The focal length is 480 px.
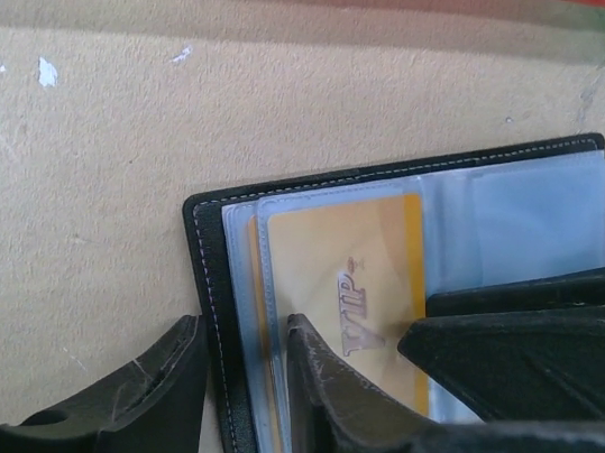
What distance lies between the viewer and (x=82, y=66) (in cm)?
13.0

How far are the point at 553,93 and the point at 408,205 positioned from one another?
2.91 inches

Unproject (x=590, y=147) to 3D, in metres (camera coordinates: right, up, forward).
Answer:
(0.110, 0.030, 0.191)

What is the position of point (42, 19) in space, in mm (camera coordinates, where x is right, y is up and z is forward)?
(-69, 55, 125)

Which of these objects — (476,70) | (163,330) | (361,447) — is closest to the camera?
(361,447)

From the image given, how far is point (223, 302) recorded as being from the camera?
5.88 inches

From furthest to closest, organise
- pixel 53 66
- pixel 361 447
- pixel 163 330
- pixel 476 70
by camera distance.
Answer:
pixel 476 70
pixel 163 330
pixel 53 66
pixel 361 447

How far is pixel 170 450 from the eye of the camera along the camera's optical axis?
3.20 inches

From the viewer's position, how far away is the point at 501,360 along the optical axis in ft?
0.45

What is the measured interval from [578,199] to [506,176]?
32 millimetres

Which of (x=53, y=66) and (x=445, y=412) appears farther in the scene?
(x=445, y=412)

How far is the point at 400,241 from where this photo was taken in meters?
0.17

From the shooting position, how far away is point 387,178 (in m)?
0.16

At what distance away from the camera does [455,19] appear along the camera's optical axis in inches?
6.55

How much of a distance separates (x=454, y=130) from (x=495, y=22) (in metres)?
0.04

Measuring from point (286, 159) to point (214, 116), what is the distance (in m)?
0.03

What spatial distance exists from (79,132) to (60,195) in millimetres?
19

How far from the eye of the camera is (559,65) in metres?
0.18

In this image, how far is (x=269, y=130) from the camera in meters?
0.15

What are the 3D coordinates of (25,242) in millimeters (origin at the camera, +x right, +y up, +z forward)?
(-79, -5, 131)

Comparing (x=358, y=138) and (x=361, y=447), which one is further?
(x=358, y=138)

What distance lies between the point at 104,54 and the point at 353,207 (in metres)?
0.09

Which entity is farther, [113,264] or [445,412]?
[445,412]
